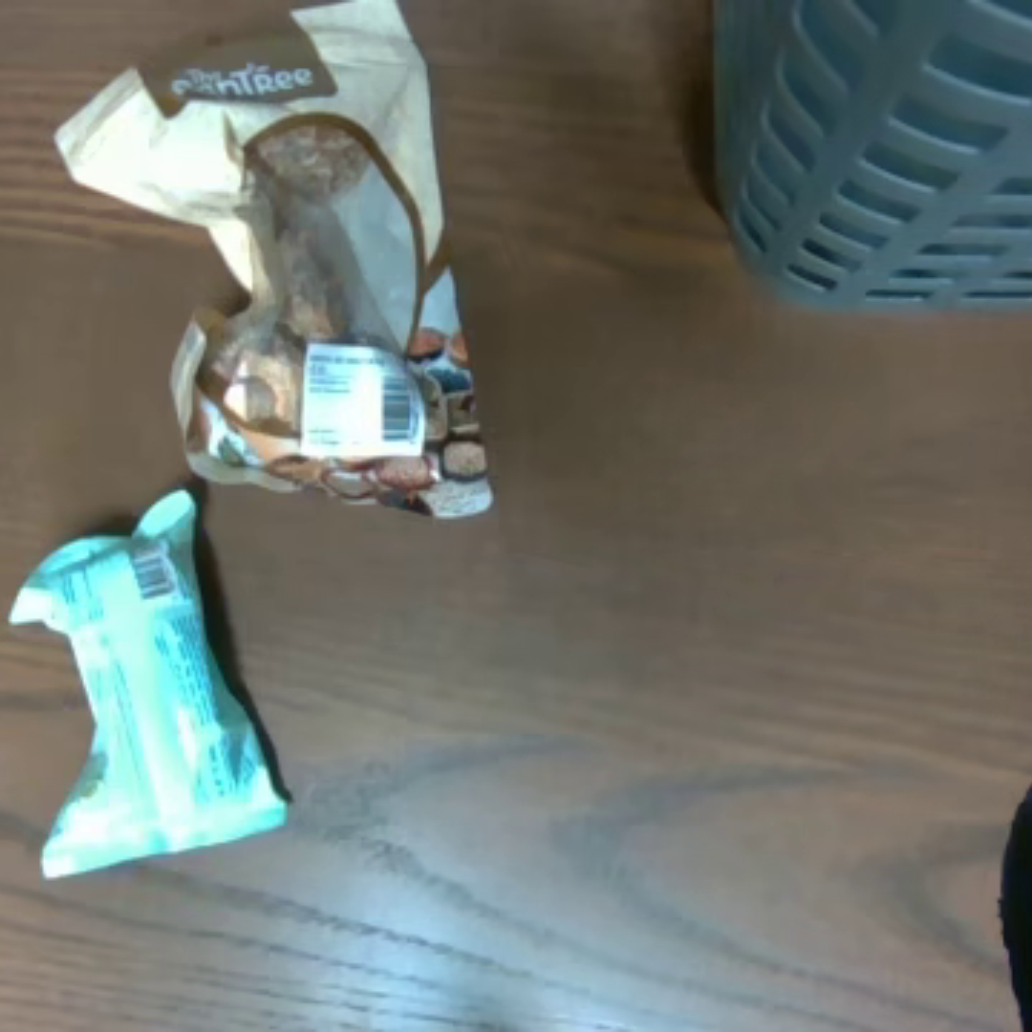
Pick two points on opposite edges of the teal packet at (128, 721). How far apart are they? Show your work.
Real size: about 11.8 cm
Endpoints: (76, 543), (168, 853)
Size in the image = sqrt((168 - 76)^2 + (853 - 543)^2) = 323 px
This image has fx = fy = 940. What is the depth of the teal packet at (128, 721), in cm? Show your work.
Depth = focal length * real size / size in the image = 940 * 11.8 / 323 = 34.3 cm
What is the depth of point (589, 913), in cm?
33.9
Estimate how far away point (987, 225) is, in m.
0.241
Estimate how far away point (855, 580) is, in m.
0.343
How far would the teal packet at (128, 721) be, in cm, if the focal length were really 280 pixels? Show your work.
Depth = focal length * real size / size in the image = 280 * 11.8 / 323 = 10.2 cm
